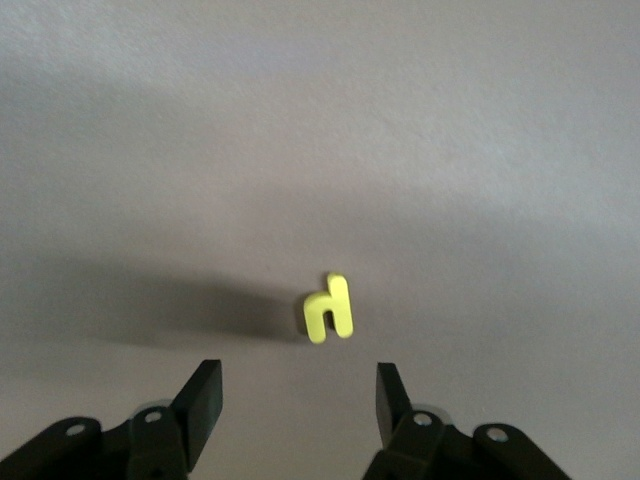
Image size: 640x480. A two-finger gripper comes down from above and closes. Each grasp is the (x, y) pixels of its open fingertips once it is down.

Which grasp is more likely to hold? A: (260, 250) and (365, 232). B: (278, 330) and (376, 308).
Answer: B

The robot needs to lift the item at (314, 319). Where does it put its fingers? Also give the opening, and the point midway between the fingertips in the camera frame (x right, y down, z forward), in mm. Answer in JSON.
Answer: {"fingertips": [[281, 315], [368, 296]], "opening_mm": 46, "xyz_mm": [1, 32, 200]}

